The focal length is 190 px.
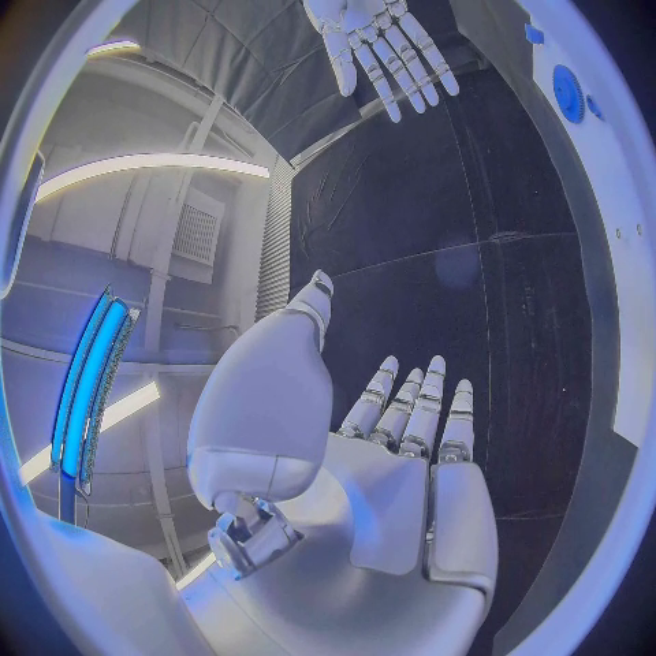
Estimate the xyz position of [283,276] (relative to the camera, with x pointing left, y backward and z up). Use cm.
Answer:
(33.8, -127.3, 30.0)

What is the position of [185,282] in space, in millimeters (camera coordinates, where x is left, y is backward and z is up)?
(1502, -1548, 390)

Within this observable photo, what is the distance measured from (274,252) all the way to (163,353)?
1.295 m

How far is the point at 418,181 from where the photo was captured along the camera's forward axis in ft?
2.026

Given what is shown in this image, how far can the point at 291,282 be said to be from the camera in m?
1.187

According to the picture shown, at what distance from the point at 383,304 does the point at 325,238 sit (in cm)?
47.6

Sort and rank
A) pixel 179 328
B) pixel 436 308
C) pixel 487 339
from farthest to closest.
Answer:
pixel 179 328
pixel 436 308
pixel 487 339

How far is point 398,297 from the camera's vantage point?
67.9 centimetres

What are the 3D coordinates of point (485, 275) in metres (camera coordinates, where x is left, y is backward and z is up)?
(-0.486, -0.458, 0.136)

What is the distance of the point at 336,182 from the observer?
3.100 ft

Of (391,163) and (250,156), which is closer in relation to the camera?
(391,163)

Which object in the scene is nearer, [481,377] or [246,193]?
[481,377]

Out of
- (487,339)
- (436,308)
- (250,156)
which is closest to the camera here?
(487,339)

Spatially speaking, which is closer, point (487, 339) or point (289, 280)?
point (487, 339)

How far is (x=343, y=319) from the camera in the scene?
2.812ft

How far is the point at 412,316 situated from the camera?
2.095 ft

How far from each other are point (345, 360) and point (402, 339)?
278mm

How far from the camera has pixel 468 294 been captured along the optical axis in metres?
0.501

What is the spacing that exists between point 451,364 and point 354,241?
0.601 m

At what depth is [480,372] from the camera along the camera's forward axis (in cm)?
46.2

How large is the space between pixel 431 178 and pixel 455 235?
226 millimetres

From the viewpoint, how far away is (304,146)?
3.529 ft

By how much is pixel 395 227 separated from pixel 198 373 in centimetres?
203.1
